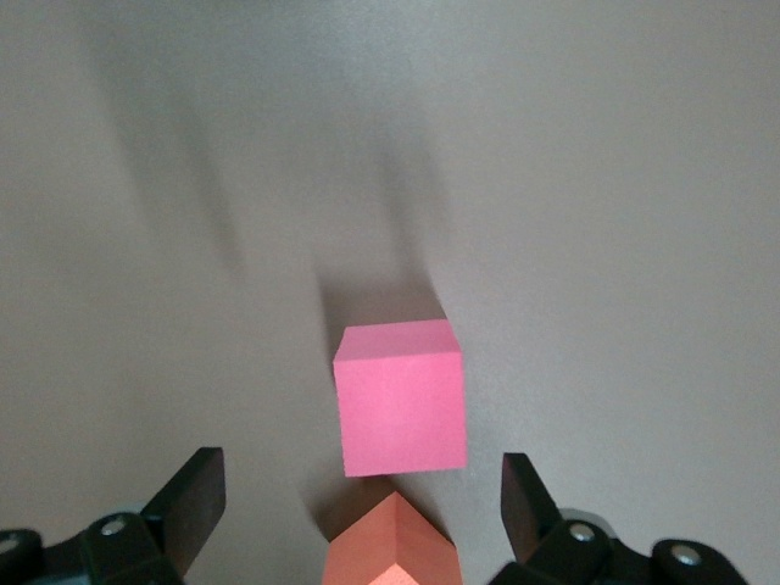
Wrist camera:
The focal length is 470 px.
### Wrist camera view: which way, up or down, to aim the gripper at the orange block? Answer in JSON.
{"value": "down"}

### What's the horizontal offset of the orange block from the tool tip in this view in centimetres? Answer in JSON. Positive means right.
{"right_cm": 0.9}

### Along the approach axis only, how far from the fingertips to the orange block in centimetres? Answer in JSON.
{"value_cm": 8.3}

